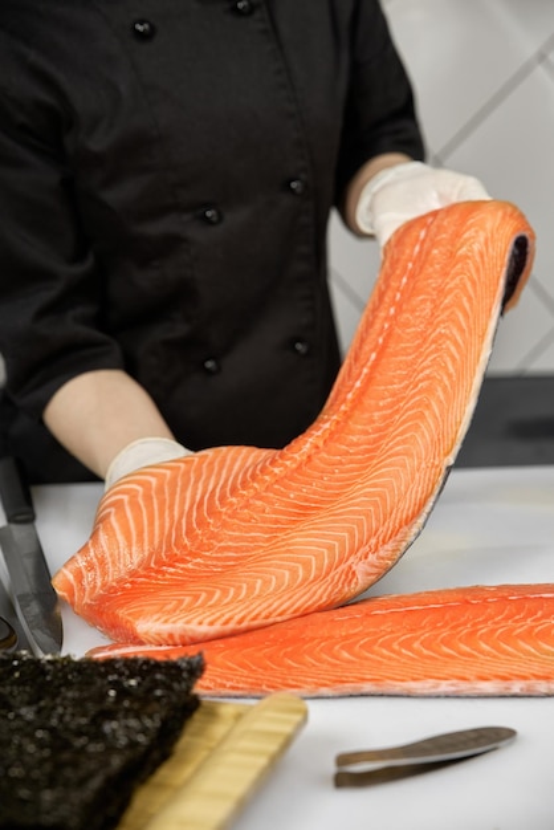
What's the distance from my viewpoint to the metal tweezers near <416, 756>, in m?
About 1.157 m.

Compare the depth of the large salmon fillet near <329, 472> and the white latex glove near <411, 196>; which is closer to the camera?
The large salmon fillet.

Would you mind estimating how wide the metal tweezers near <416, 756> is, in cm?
About 2.0 cm.

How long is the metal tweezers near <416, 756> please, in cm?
About 12.5 cm.

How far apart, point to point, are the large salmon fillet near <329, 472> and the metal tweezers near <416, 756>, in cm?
About 32.6 cm.

